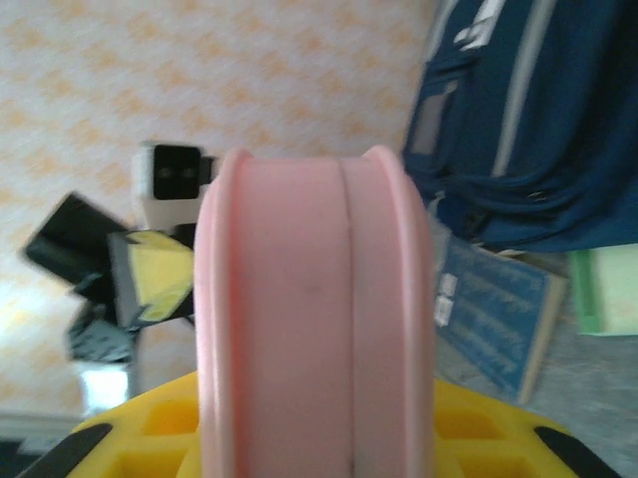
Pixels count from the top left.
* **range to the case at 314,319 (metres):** 0.05
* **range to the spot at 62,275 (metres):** 0.32
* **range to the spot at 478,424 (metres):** 0.06
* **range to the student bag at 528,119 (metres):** 0.30
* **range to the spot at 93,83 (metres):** 0.71
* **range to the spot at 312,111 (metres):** 0.80
